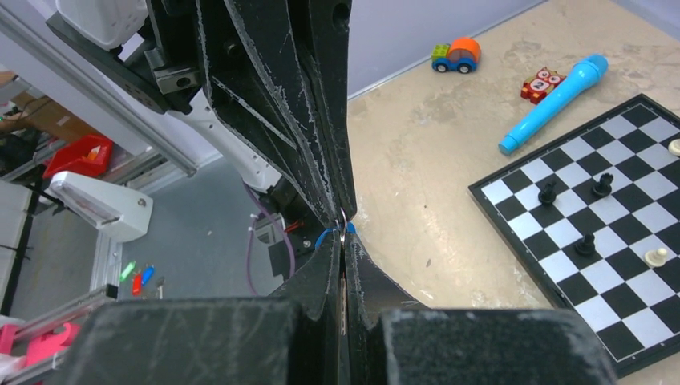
If the centre marker had to be moved to sit on the toy car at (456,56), should the marker go right or left?
right
Suppose the toy car gets flicked horizontally so it crosses the whole picture before leaving. Does it go right or left?
left
